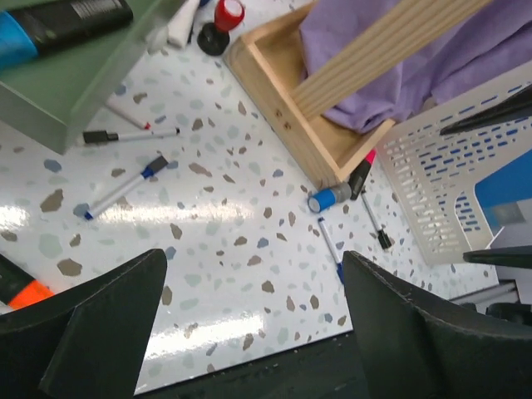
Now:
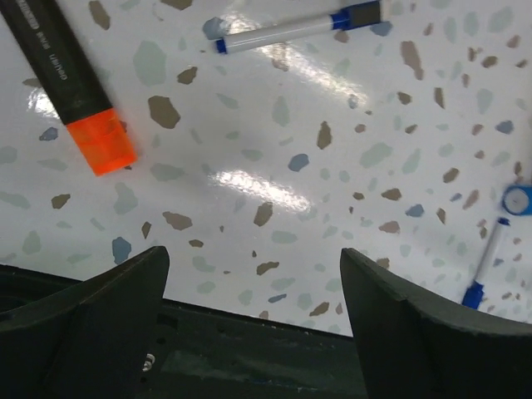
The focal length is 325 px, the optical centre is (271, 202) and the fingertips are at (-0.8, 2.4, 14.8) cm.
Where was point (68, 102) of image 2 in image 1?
[4, 288]
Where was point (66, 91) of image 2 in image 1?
[2, 283]
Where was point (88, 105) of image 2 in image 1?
[20, 285]
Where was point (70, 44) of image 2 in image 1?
out of view
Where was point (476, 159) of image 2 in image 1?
[275, 196]
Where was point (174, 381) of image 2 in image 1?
out of view
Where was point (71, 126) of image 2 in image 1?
[12, 303]
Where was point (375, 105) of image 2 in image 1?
[195, 200]
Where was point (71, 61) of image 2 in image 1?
[1, 266]
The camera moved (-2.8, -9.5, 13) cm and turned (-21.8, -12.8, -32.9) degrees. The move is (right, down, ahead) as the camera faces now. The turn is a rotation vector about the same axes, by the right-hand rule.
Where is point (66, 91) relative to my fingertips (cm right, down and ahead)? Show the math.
Same point in image 1: (2, 283)
Lens distortion: small
With the camera's turn undone = (2, 283) rotated by (21.8, 12.8, 32.9) degrees = (125, 35)
Shift in x = 125 - 66 = 59 px
Pixels from centre = 125 - 271 = -146 px
Depth = (focal length * move right - pixels from centre * move ahead) / shift = (325 * (-2.8) - (-146) * 13) / 59 = (-910 - (-1898)) / 59 = 988 / 59 = 16.7 cm
Right of the camera: about -10.7 cm
Down from the camera: about -5.8 cm
Offset = (right, down, depth) - fingertips = (-10.7, -5.8, 16.7) - (-0.8, 2.4, 14.8) = (-9.9, -8.2, 1.9) cm
Between the fingers? no
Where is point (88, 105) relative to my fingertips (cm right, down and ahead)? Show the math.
Same point in image 1: (20, 285)
Lens distortion: small
With the camera's turn undone = (20, 285) rotated by (21.8, 12.8, 32.9) degrees = (138, 45)
Shift in y = 45 - 105 = -60 px
Pixels from centre = 45 - 202 = -157 px
Depth = (focal length * move down - pixels from centre * move ahead) / shift = (325 * (-9.5) - (-157) * 13) / (-60) = (-3087.5 - (-2041)) / (-60) = -1046.5 / (-60) = 17.4 cm
Right of the camera = (x - centre x) * depth / focal length = (88 - 271) * 17.4 / 325 = -9.8 cm
Down from the camera = (y - centre y) * depth / focal length = (105 - 202) * 17.4 / 325 = -5.2 cm
Offset = (right, down, depth) - fingertips = (-9.8, -5.2, 17.4) - (-0.8, 2.4, 14.8) = (-9.0, -7.6, 2.6) cm
Between the fingers? no
